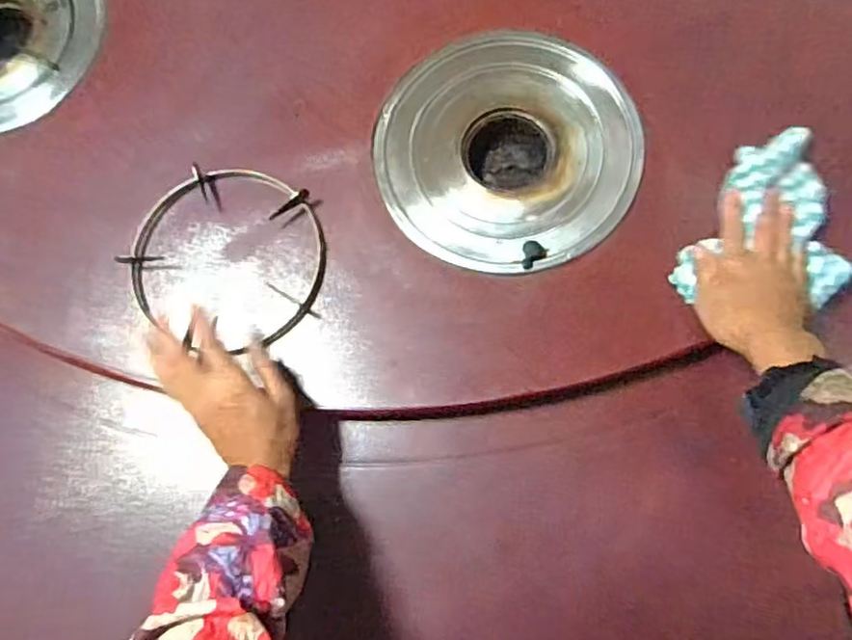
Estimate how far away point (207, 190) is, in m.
0.630
